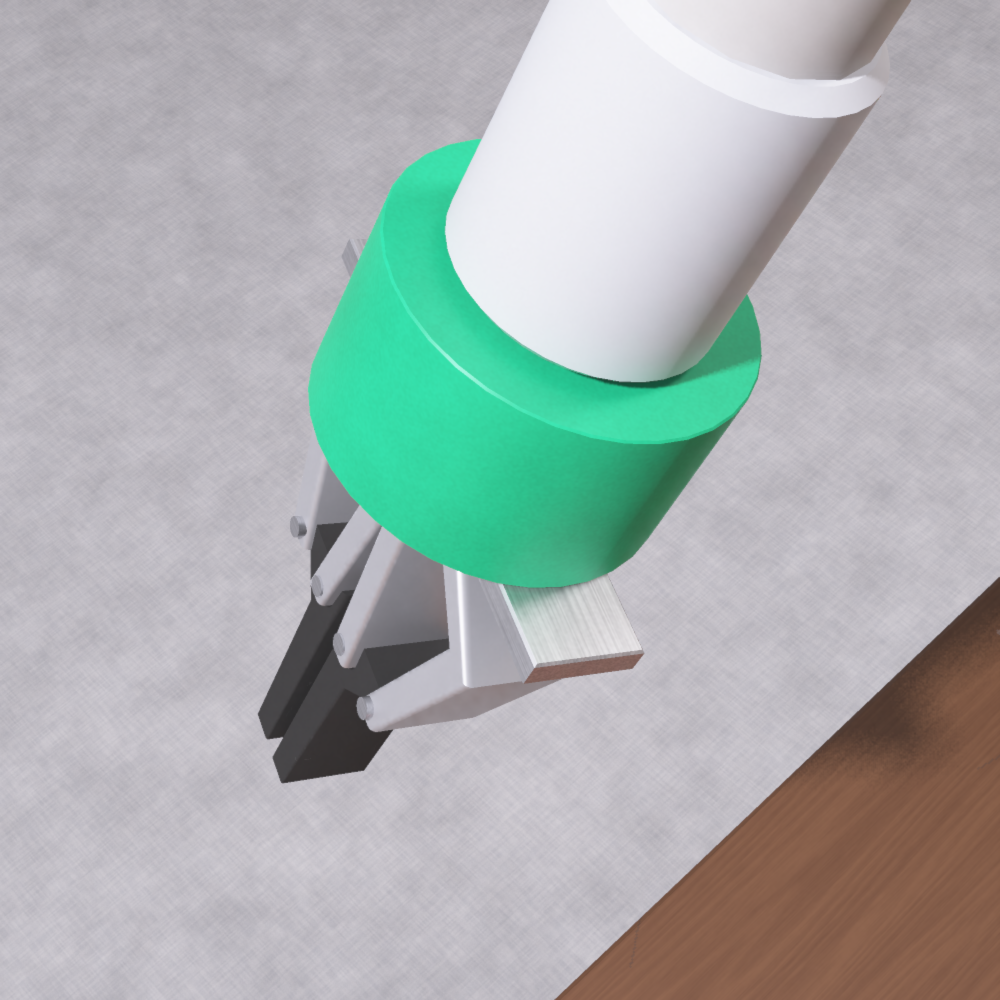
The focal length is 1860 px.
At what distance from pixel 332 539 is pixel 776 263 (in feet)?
5.060

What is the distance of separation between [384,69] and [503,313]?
1.877 metres

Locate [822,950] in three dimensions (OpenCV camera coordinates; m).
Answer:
(0.094, 0.132, 0.543)

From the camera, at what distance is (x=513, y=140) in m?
0.279

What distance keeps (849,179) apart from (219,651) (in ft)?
2.680

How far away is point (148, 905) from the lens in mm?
1525

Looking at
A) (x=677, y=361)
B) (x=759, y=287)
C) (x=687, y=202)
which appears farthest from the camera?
(x=759, y=287)

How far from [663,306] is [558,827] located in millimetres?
1282

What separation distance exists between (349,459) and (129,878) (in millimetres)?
1299

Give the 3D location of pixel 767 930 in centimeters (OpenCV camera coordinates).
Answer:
(7.9, 12.7, 54.9)

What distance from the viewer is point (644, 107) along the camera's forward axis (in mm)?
258

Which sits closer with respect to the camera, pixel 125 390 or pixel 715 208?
pixel 715 208

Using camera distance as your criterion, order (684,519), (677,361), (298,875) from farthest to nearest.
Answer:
(684,519), (298,875), (677,361)

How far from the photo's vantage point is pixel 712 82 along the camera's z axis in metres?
0.252

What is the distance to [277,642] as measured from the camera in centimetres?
166.4

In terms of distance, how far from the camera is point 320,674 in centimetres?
38.7

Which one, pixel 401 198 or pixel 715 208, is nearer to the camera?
pixel 715 208

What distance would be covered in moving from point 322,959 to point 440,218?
1.251m

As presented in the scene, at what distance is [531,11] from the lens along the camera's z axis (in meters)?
2.140

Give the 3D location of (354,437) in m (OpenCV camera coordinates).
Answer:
(-0.024, -0.010, 0.312)

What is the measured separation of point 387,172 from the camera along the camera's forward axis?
2007mm

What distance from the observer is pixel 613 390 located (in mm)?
298

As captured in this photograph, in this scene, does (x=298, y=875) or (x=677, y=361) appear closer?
(x=677, y=361)
